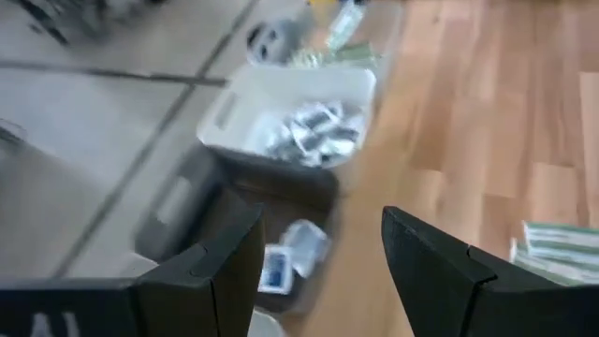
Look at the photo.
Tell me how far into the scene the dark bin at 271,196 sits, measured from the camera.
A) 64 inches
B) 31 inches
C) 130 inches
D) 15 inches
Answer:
D
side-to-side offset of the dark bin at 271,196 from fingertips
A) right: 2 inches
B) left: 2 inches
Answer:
B
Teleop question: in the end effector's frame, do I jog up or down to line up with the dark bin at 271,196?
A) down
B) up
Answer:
A
